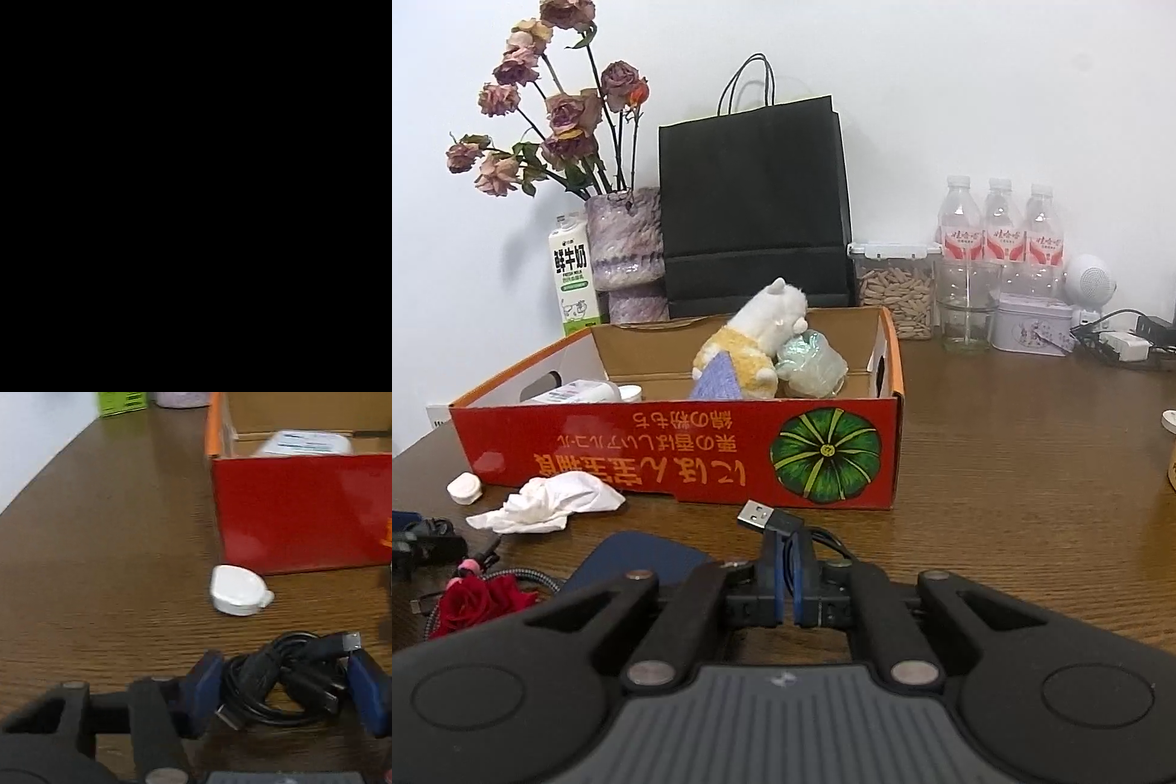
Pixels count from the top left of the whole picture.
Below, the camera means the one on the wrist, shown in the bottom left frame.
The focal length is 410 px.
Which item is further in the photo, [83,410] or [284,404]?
[83,410]

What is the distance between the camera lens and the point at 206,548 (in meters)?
0.253

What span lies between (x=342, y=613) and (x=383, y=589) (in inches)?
1.20

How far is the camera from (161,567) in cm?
24.5

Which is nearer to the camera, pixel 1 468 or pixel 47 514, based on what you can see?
pixel 47 514

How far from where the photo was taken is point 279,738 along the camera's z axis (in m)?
0.145

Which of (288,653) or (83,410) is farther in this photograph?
(83,410)

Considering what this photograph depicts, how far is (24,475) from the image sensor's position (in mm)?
754

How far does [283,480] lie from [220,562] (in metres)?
0.074

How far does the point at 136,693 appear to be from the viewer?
0.324 feet

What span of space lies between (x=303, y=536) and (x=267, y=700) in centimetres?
8.9

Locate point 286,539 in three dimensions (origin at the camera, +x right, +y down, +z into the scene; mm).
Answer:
(46, -25, 203)

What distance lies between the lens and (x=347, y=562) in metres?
0.211

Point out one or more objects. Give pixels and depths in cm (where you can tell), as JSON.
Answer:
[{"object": "coiled black cable", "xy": [286, 683]}, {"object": "wood-grain table", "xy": [72, 576], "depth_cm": 25.2}]

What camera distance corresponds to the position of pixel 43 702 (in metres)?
0.095

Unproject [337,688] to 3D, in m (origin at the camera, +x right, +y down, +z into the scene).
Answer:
(0.049, 0.036, 0.136)

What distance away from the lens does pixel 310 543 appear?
203mm

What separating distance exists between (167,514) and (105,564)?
0.064 metres
